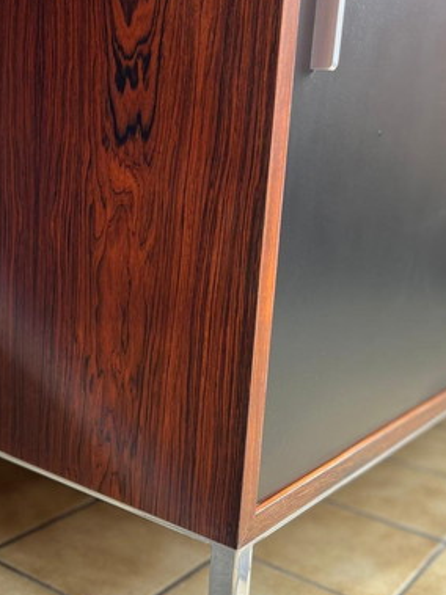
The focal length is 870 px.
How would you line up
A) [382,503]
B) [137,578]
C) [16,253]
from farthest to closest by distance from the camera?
[382,503]
[137,578]
[16,253]

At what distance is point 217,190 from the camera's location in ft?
2.62

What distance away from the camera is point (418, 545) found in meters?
1.35

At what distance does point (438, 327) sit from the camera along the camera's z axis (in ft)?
4.19

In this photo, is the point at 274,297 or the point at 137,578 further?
the point at 137,578

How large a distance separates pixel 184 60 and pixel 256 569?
0.75 m

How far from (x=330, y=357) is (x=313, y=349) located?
5 centimetres

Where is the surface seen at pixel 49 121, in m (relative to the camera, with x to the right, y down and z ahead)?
(-0.18, -0.18, 0.90)

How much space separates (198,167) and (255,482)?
0.31m

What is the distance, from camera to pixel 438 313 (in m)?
1.27

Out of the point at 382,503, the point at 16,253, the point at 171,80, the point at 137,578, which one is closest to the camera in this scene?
the point at 171,80

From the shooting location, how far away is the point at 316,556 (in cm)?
129

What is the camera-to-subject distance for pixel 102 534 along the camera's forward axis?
1290 mm

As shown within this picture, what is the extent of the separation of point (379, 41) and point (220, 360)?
39cm

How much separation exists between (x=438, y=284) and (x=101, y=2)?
0.65m

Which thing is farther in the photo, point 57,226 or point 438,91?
point 438,91

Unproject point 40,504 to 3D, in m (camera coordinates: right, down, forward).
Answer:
(-0.29, 0.32, 1.36)

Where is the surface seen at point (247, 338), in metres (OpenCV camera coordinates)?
(0.02, 0.04, 0.80)

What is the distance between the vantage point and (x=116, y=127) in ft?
2.79

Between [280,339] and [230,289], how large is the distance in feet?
0.34

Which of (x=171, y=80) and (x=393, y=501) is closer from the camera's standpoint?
(x=171, y=80)

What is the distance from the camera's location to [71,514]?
134cm

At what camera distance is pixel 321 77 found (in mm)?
837
